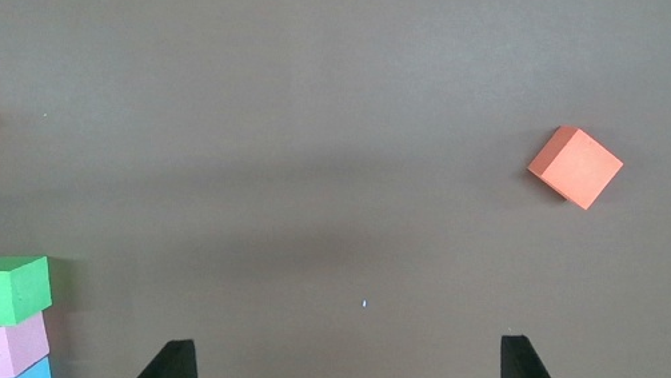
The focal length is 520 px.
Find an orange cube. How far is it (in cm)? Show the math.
Position in the image: (571, 163)
Endpoints: (547, 142), (603, 188)
Apparent span = sqrt((603 - 547)^2 + (188 - 142)^2) = 72 px
Actual span: about 7.5 cm
Distance = focal length * actual span / apparent span = 520 * 7.5 / 72 = 54.2 cm
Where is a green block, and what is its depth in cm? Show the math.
Position in the image: (4, 290)
Endpoints: (1, 258), (8, 325)
Apparent span = sqrt((8 - 1)^2 + (325 - 258)^2) = 67 px
Actual span: about 7.9 cm
Distance = focal length * actual span / apparent span = 520 * 7.9 / 67 = 61.3 cm
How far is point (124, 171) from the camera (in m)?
0.600
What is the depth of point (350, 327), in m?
0.611
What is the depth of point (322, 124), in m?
0.587
